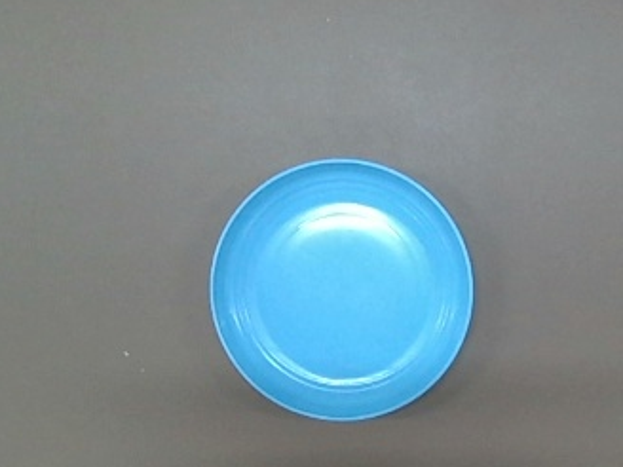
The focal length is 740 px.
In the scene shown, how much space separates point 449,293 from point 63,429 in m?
0.329

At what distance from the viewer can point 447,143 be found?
22.26 inches

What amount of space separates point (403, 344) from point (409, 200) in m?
0.110

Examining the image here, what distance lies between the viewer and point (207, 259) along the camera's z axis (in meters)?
0.589

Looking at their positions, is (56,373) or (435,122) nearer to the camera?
(435,122)

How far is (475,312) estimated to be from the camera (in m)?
0.564

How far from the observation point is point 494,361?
56.3 centimetres

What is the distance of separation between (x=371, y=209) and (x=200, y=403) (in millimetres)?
206

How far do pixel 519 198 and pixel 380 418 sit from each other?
0.204 metres

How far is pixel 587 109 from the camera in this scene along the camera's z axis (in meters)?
0.552

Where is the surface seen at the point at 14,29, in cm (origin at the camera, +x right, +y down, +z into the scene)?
(-22.4, -15.3, 60.4)

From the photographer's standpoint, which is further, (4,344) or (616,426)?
(4,344)

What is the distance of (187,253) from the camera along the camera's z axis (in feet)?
1.936

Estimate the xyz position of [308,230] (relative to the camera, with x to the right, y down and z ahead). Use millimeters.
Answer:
(-1, -1, 569)

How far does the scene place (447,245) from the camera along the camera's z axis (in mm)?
549

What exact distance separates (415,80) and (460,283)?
0.519ft

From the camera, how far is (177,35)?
0.589 metres

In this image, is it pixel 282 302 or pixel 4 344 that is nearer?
pixel 282 302

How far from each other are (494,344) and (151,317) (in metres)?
0.272

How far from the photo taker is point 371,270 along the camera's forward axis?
1.851ft

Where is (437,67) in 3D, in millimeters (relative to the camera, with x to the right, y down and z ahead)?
(97, -125, 565)
